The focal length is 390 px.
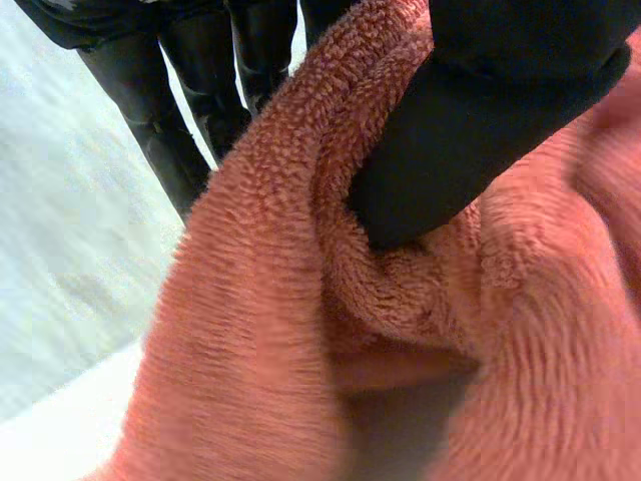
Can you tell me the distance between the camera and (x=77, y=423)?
0.395 metres

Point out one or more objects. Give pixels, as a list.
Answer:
- towel [250,331]

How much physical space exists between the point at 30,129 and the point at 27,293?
0.682ft

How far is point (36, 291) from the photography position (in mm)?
486

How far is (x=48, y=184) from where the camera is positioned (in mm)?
505

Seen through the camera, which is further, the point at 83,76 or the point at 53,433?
the point at 83,76

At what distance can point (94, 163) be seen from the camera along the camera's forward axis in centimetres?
54.2

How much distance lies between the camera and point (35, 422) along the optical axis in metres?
0.436

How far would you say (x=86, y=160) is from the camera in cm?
53.6

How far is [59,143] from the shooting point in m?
0.517

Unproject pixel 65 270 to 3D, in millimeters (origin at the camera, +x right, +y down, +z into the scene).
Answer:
(-334, 34, 508)

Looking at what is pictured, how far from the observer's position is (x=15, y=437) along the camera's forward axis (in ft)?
1.376

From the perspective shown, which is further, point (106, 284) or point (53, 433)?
point (106, 284)

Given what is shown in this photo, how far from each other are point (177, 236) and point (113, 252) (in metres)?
0.095

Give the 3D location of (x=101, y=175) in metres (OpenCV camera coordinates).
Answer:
(-0.307, -0.095, 0.546)

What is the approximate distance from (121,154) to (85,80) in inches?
4.31

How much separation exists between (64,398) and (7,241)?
0.665 feet

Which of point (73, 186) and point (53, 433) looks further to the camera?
point (73, 186)
